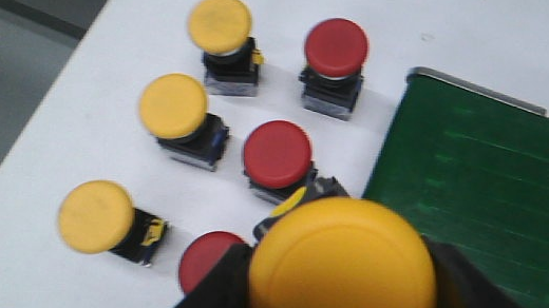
What distance is the yellow button at [97, 211] from the camera at? Roughly is fine. Answer: 11 inches
